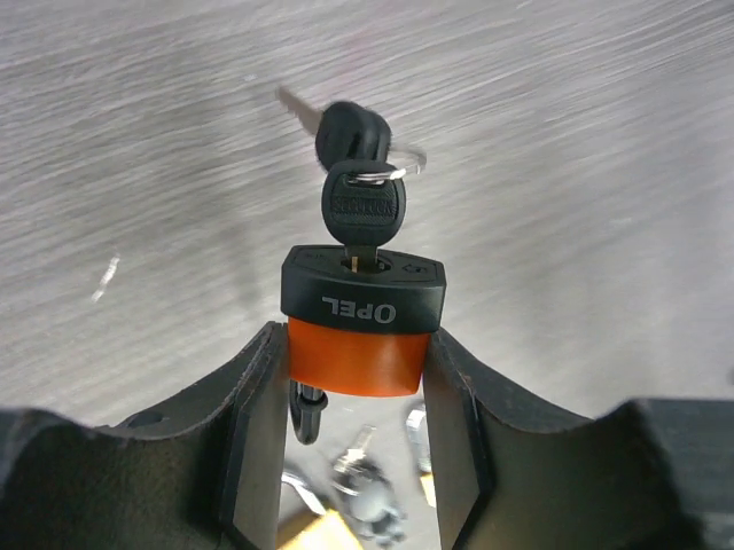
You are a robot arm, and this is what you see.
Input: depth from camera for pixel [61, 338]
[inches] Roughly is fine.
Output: It's about 8 inches away.
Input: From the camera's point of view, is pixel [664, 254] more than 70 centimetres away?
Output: no
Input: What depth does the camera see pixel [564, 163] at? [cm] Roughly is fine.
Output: Somewhere near 28 centimetres.
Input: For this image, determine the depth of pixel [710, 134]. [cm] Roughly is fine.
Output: It's about 31 centimetres away.
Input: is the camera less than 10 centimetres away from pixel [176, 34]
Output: no
